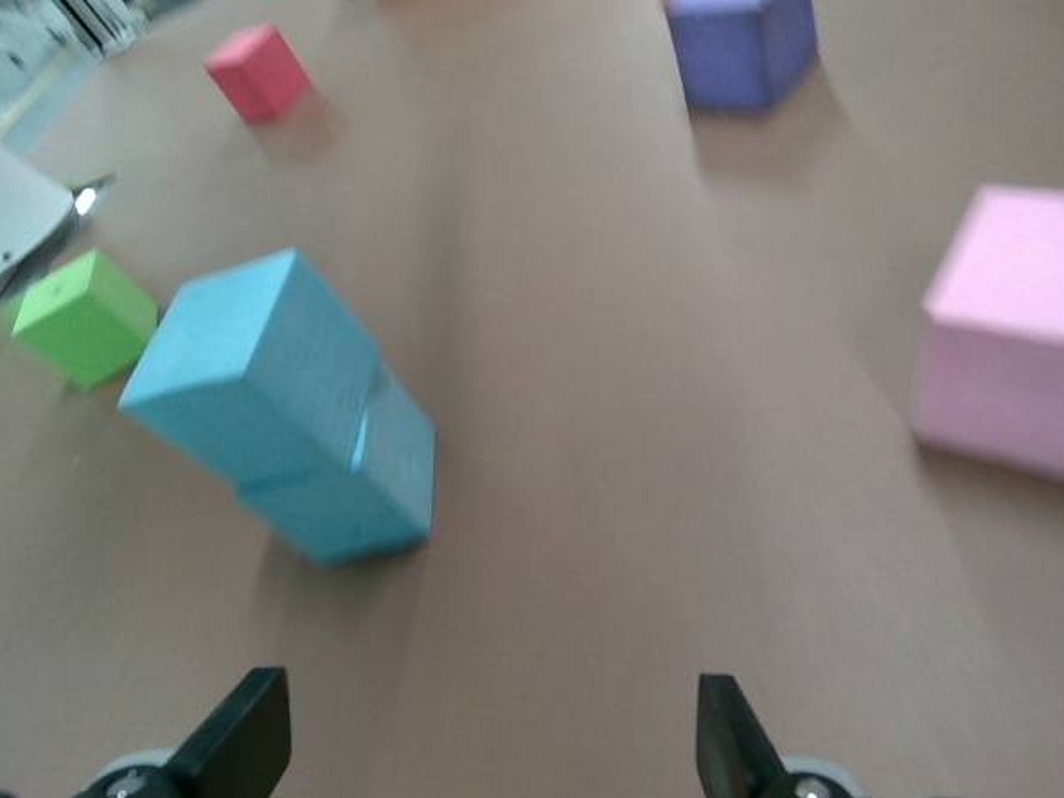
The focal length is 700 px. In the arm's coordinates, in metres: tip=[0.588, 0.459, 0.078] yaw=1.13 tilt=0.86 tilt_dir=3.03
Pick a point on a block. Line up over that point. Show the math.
Block: at (1018, 376)
Where the gripper would land: (603, 769)
Gap right in the picture ≈ 0.150 m
Gap up in the picture ≈ 0.086 m
Picture right, in the arm's axes = (cos(yaw), sin(yaw)) = (cos(1.13), sin(1.13)) = (0.427, 0.904)
Picture up, in the arm's axes = (-sin(yaw), cos(yaw)) = (-0.904, 0.427)
Move = gap right × picture right + gap up × picture up = 0.150 × (0.427, 0.904) + 0.086 × (-0.904, 0.427) = (-0.014, 0.172) m
New position = tip + move = (0.588, 0.459) + (-0.014, 0.172) = (0.574, 0.631) m
Length of the move = √((-0.014)² + 0.172²) = 0.173 m
Lined up already (within 0.02 m)? 0.173 ≥ 0.02, so no
